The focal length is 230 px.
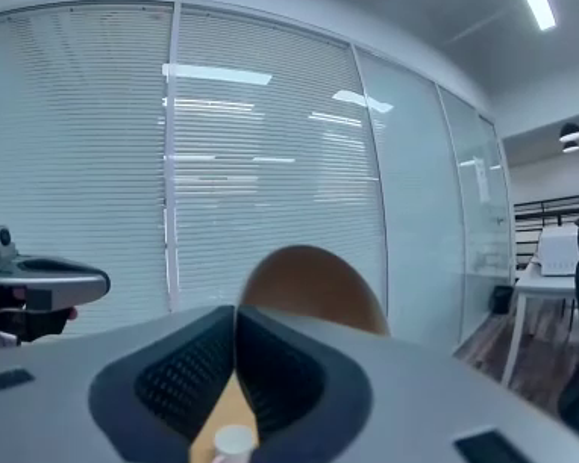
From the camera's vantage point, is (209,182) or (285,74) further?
(285,74)

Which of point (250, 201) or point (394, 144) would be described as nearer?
point (250, 201)

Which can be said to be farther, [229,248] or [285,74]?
[285,74]

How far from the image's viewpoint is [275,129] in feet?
3.17

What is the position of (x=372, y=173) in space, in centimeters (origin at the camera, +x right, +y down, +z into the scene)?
(47.2, -31.5, 126.8)

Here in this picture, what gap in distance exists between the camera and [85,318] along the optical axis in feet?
2.03

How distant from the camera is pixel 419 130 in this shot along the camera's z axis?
1.55 metres

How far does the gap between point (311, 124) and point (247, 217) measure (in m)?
0.57

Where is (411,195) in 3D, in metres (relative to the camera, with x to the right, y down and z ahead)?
(0.797, -0.209, 1.449)

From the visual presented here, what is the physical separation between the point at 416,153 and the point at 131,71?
176.0 centimetres

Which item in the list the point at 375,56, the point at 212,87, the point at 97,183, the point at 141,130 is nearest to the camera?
the point at 97,183

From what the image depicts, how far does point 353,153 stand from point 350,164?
0.224 feet

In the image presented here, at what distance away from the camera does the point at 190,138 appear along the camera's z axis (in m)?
0.79

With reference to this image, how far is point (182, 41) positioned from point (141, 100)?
1.213 ft

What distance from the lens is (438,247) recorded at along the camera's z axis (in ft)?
5.39

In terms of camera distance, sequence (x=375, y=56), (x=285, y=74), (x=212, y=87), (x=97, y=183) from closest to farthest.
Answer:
(x=97, y=183) → (x=212, y=87) → (x=285, y=74) → (x=375, y=56)

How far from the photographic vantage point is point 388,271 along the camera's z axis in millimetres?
1334

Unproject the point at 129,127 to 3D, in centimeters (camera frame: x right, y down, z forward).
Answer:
(-59.5, -38.6, 66.3)

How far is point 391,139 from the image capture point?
1.36m

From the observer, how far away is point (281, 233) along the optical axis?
3.269 feet

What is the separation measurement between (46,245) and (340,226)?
1266mm

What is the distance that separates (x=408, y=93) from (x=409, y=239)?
1.09m

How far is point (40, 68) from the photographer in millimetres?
427
